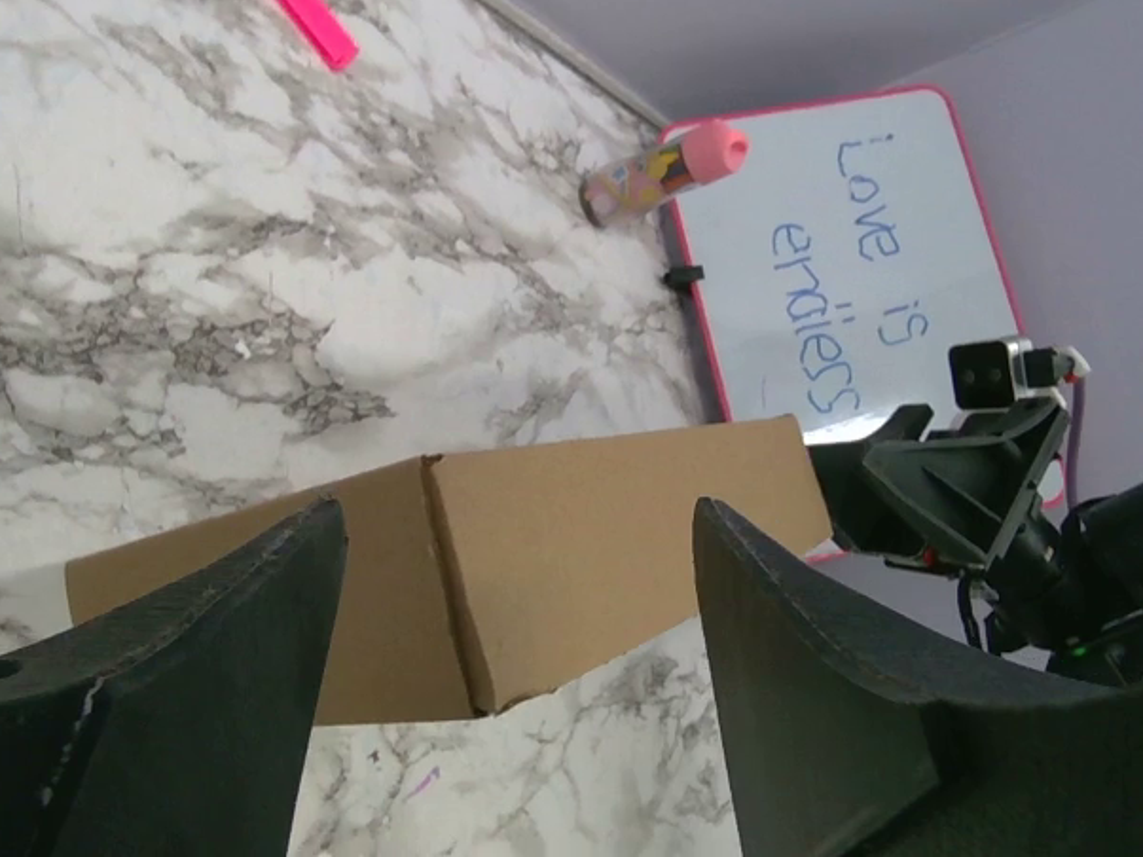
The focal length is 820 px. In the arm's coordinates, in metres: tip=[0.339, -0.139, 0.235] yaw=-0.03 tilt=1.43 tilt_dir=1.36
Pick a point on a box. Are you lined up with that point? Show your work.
Box: pixel (516, 545)
Going straight down, the gripper lands at: (3, 653)
Gap right in the picture ≈ 0.043 m
Gap up in the picture ≈ 0.012 m
Picture right, in the arm's axes = (cos(yaw), sin(yaw)) = (cos(-0.03), sin(-0.03)) = (1.000, -0.030)
Picture up, in the arm's axes = (-sin(yaw), cos(yaw)) = (0.030, 1.000)
Move = gap right × picture right + gap up × picture up = 0.043 × (1.000, -0.030) + 0.012 × (0.030, 1.000) = (0.043, 0.011) m
New position = tip + move = (0.339, -0.139) + (0.043, 0.011) = (0.382, -0.128) m
Distance to move = √(0.043² + 0.011²) = 0.044 m
Lined up (within 0.02 m)? 0.044 ≥ 0.02, so no
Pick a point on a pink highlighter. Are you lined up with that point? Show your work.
Pink highlighter: pixel (326, 36)
Going straight down, the gripper lands at: (3, 653)
Gap right in the picture ≈ 0.064 m
Gap up in the picture ≈ 0.343 m
Picture right, in the arm's axes = (cos(yaw), sin(yaw)) = (cos(-0.03), sin(-0.03)) = (1.000, -0.030)
Picture up, in the arm's axes = (-sin(yaw), cos(yaw)) = (0.030, 1.000)
Move = gap right × picture right + gap up × picture up = 0.064 × (1.000, -0.030) + 0.343 × (0.030, 1.000) = (0.074, 0.341) m
New position = tip + move = (0.339, -0.139) + (0.074, 0.341) = (0.413, 0.202) m
Distance to move = √(0.074² + 0.341²) = 0.349 m
Lined up (within 0.02 m)? 0.349 ≥ 0.02, so no
